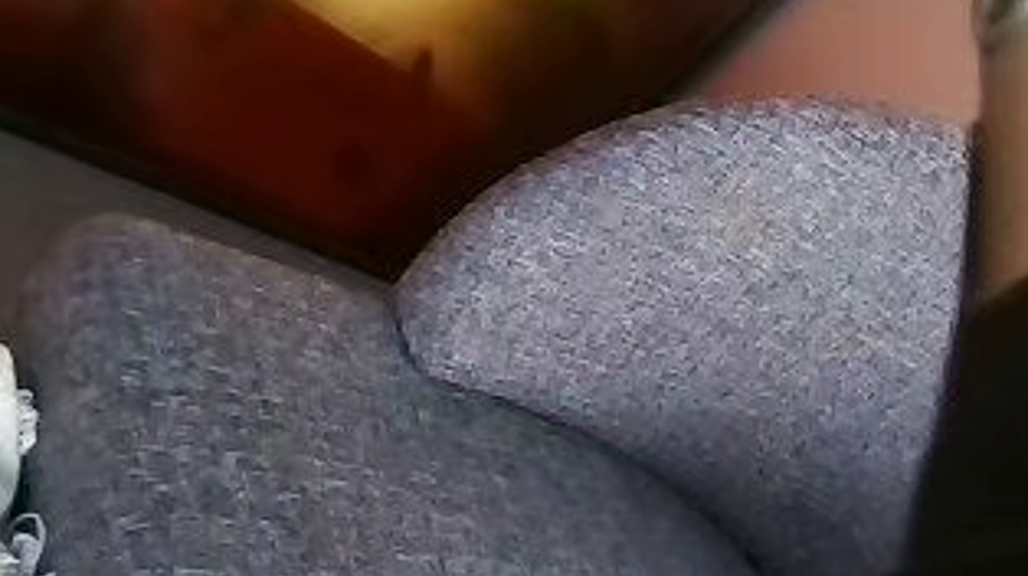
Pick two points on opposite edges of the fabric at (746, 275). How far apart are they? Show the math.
Physical size ≈ 27.8 cm
Opposite edges: (627, 454), (859, 109)
Size in the image = √((859 − 627)² + (454 − 109)²) = 416 px
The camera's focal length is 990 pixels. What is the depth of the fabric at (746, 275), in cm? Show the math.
Distance = focal length × physical size / size in the image = 990 × 27.8 / 416 = 66.2 cm
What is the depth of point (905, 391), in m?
0.727
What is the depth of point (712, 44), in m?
1.144
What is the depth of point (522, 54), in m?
1.100
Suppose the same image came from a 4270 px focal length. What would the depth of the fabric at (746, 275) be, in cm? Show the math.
Distance = focal length × physical size / size in the image = 4270 × 27.8 / 416 = 285.4 cm
